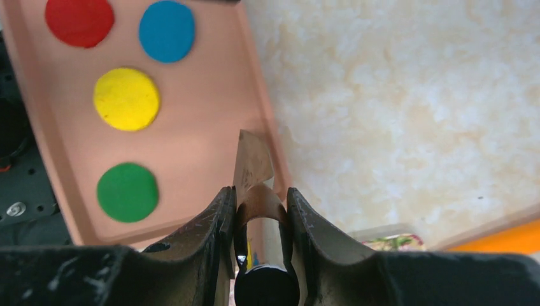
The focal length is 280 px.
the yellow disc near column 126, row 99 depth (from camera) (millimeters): 280
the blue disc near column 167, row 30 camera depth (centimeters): 29
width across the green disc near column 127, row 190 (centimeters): 6
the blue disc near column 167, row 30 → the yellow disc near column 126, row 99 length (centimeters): 8
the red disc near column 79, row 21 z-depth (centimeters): 28
